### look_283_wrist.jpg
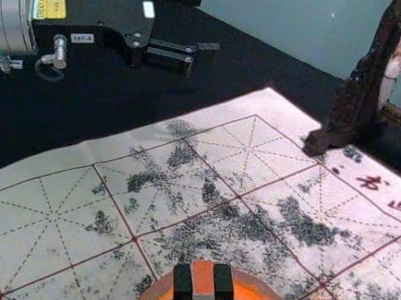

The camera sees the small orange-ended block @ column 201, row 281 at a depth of 0.155 meters.
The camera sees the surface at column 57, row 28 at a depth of 0.278 meters.
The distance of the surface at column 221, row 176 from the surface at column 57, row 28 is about 0.185 meters.
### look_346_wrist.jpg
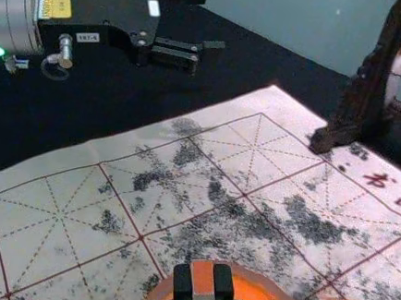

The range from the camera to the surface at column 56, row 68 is 0.308 meters.
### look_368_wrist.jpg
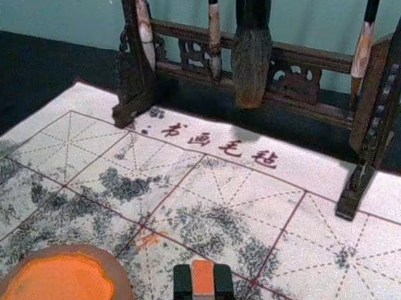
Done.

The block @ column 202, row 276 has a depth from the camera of 0.155 meters.
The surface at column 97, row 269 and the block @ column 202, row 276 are 0.121 meters apart.
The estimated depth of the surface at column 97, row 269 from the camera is 0.248 meters.
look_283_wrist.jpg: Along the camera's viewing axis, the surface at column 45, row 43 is 0.286 meters out.
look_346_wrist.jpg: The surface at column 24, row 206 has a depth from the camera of 0.294 meters.
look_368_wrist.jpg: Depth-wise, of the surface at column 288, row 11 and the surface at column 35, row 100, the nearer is the surface at column 288, row 11.
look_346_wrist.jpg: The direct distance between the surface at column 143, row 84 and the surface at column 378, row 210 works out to 0.306 meters.
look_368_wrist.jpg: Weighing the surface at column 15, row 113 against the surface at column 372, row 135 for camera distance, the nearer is the surface at column 372, row 135.
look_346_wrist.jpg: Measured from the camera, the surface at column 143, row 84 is 0.470 meters away.
